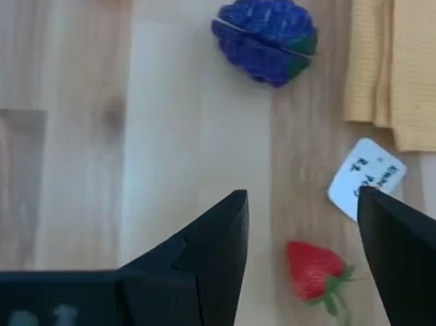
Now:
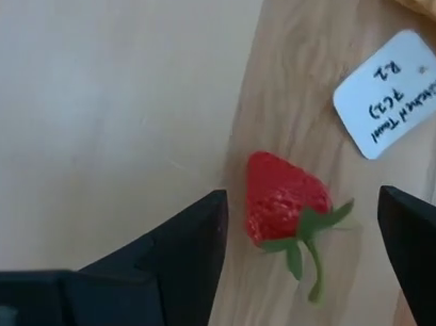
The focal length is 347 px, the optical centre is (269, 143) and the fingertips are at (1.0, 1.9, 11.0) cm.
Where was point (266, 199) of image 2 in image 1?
[304, 275]
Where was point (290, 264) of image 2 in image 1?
[328, 309]
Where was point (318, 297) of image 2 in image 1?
out of view
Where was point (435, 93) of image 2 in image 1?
[393, 173]
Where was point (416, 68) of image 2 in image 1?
[376, 159]
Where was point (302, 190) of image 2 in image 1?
[324, 264]
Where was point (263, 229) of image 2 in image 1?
[307, 293]
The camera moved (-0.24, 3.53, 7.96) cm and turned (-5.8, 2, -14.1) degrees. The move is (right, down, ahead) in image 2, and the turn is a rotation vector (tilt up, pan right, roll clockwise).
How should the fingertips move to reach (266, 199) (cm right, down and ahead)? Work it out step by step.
In image 1: (304, 275)
Lens distortion: small
Without the rotation = (304, 275) rotated by (5.8, -2, 14.1) degrees = (263, 239)
Disparity in y = 239 - 199 = 40 px
Pixels from centre = 239 - 143 = 96 px
Depth = (focal length × move down - pixels from centre × move ahead) / disparity = (347 × 3.53 - 96 × 7.96) / 40 = (1224.91 - 764.16) / 40 = 460.75 / 40 = 11.5 cm
Right of the camera = (x - centre x) × depth / focal length = (266 - 269) × 11.5 / 347 = -0.1 cm
Down from the camera = (y - centre y) × depth / focal length = (199 - 143) × 11.5 / 347 = 1.9 cm
From the fingertips = (right, down, depth) - fingertips = (-0.1, 1.9, 11.5) - (1.0, 1.9, 11.0) = (-1.1, 0.0, 0.5) cm
Would the fingertips close on that exact spot? yes
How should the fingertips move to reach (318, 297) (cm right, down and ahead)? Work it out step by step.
In image 1: out of view, so can't triangulate
Estimated depth ≈ 14.5 cm
Right of the camera = (x - centre x) × depth / focal length = (318 - 269) × 14.5 / 347 = 2.0 cm
Down from the camera = (y - centre y) × depth / focal length = (297 - 143) × 14.5 / 347 = 6.4 cm
From the fingertips = (right, down, depth) - fingertips = (2.0, 6.4, 14.5) - (1.0, 1.9, 11.0) = (1.0, 4.5, 3.5) cm
Would the fingertips close on that exact spot? no
